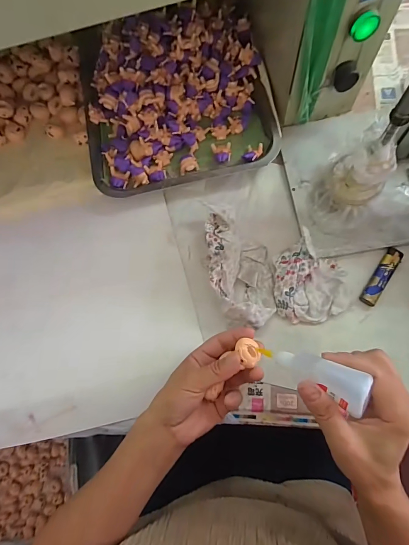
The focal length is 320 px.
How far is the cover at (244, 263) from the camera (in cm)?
40.6
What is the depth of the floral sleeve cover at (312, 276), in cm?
40.3
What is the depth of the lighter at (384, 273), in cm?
40.0
